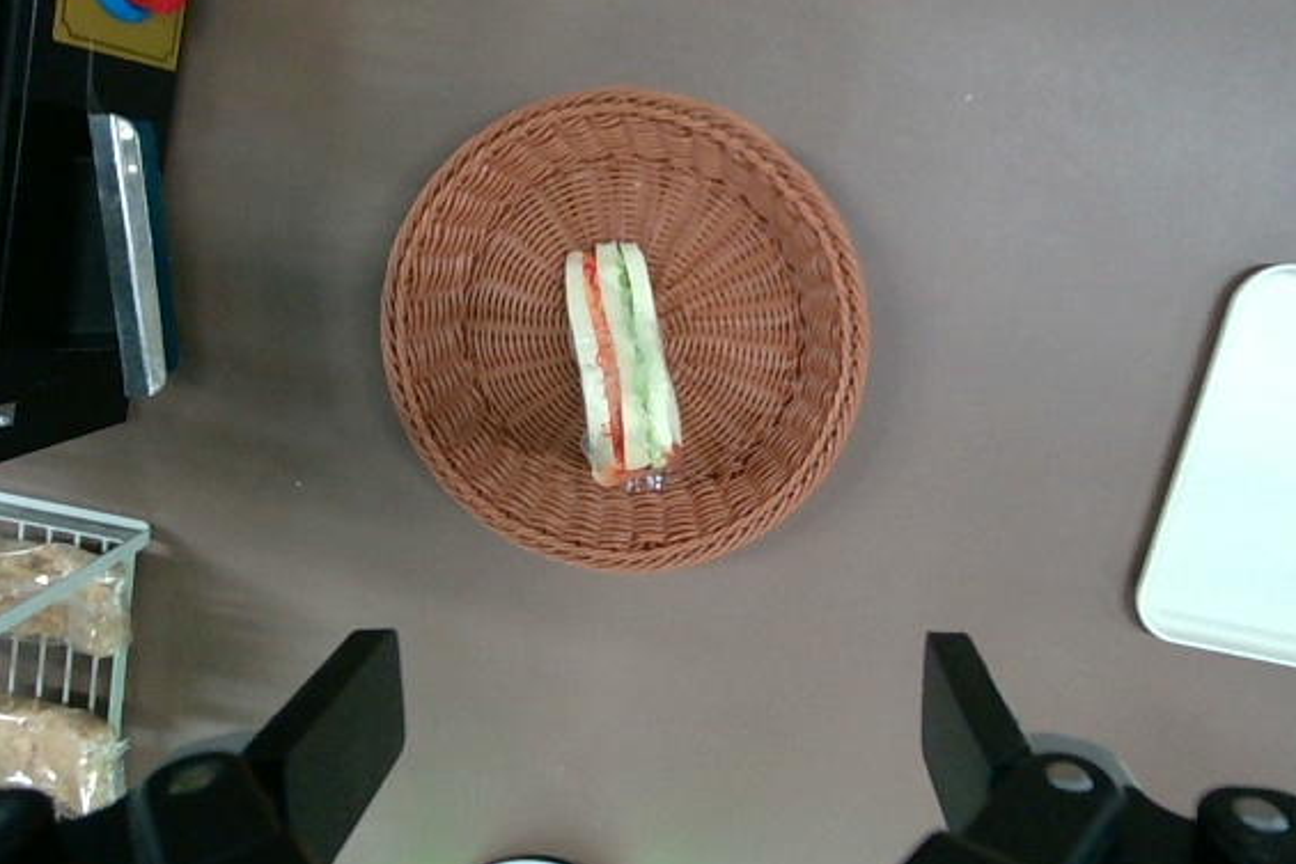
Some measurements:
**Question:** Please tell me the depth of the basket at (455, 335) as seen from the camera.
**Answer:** 57.8 cm

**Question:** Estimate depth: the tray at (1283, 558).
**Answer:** 59.4 cm

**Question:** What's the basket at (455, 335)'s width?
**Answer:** 29.5 cm

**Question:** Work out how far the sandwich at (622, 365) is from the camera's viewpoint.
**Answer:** 50.8 cm

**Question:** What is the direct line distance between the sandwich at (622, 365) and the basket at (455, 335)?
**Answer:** 13.9 cm

